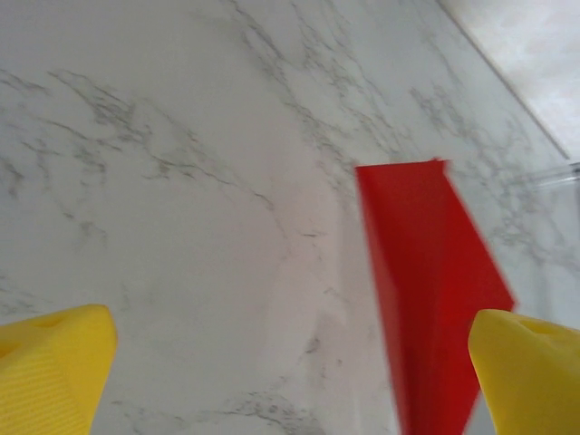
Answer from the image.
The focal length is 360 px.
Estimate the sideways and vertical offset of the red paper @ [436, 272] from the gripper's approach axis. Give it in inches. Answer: Move the gripper 2.9 in to the right and 1.6 in down.
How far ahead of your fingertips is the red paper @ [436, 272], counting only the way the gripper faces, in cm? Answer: It's 7.6 cm.
